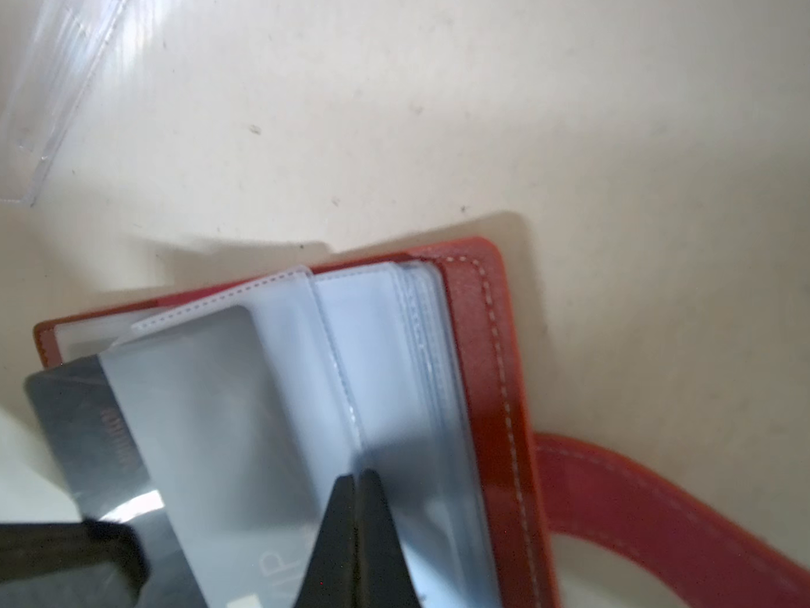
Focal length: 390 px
Input: What's the straight-line gap from fingertip to the red card holder at (557, 483)?
Output: 0.046 m.
